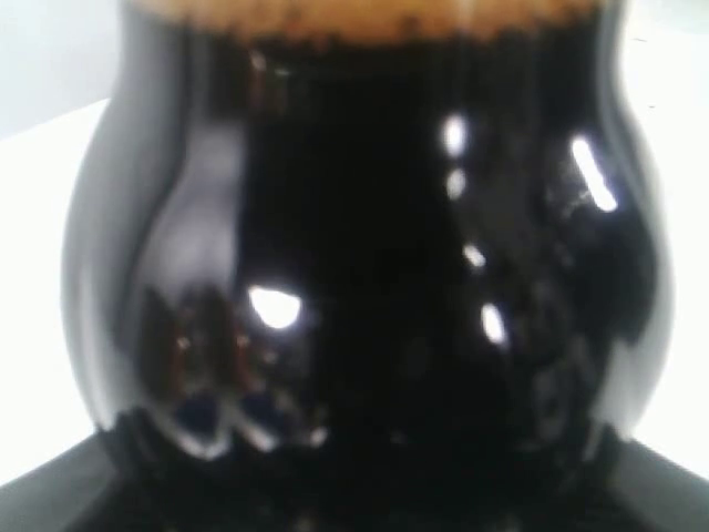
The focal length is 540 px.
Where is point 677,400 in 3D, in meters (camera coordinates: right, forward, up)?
(0.135, 0.230, -0.066)

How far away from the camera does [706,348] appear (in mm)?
252

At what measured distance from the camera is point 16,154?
16.92 inches

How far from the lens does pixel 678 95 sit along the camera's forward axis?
464 millimetres

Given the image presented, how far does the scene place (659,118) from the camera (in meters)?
0.435

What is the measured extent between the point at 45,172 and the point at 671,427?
420 millimetres

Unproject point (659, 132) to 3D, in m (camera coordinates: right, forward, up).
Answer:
(0.232, 0.416, 0.082)

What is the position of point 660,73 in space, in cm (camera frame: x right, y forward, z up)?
(28.1, 50.3, 15.3)

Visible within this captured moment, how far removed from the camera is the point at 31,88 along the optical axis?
44.0cm

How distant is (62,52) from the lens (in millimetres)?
440

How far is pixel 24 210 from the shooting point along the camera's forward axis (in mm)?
371

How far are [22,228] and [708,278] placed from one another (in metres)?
0.407

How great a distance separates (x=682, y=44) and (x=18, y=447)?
64.9cm

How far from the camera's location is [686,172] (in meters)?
0.373

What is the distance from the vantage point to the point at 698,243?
0.314 meters
